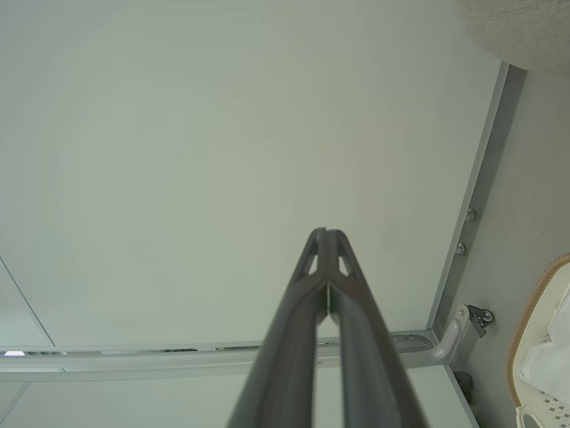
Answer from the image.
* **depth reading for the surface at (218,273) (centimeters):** 78.1
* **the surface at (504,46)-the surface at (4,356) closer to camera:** surface at (504,46)
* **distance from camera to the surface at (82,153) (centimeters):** 63.4
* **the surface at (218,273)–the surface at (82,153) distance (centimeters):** 39.9
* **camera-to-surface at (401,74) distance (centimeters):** 54.8
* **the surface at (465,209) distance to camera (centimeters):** 68.1
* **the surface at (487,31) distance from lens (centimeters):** 24.9
